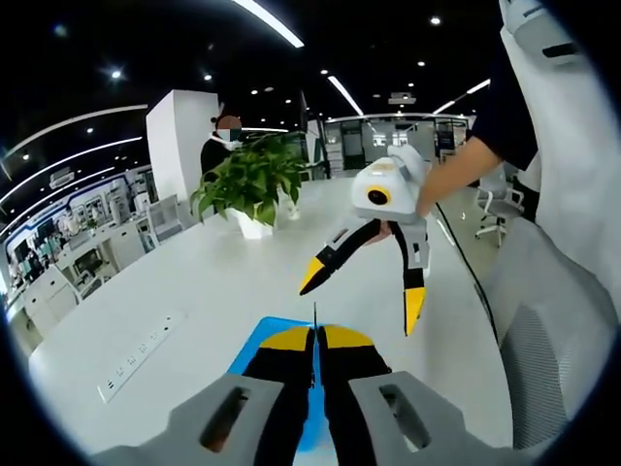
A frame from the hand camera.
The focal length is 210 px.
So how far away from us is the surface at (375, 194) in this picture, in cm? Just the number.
21.0
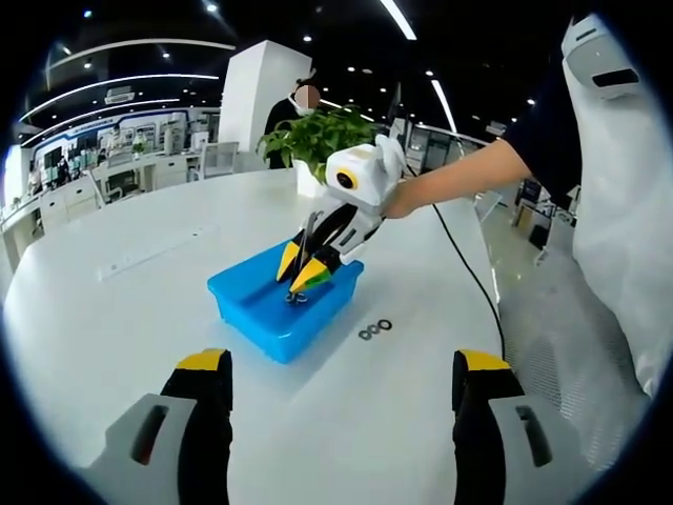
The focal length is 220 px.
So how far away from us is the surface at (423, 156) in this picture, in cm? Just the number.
483.8
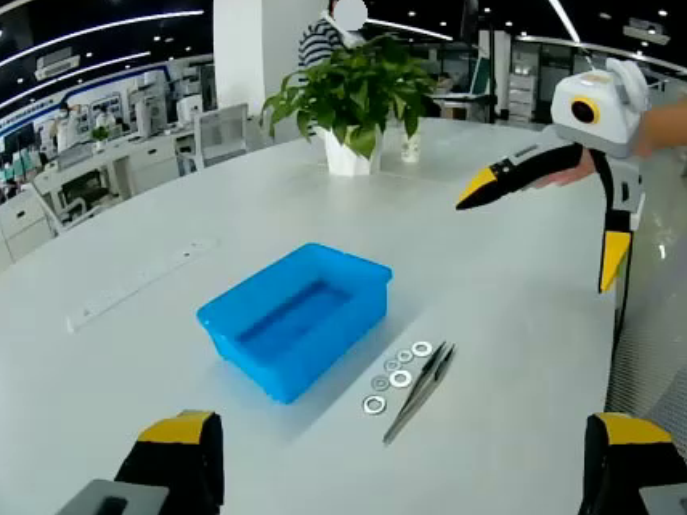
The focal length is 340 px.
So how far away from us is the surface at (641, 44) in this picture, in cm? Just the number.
283.9
